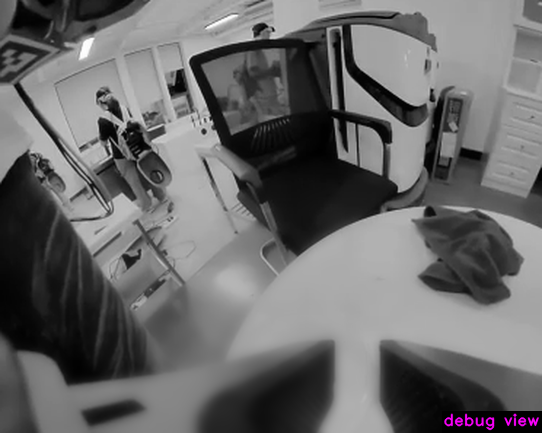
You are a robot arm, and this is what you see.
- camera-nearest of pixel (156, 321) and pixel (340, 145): pixel (340, 145)
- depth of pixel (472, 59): 41.9 inches
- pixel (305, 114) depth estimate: 35.1 inches
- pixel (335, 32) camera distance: 28.9 inches
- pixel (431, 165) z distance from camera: 53.3 inches
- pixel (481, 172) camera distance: 49.7 inches
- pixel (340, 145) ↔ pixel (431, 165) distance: 37.4 inches
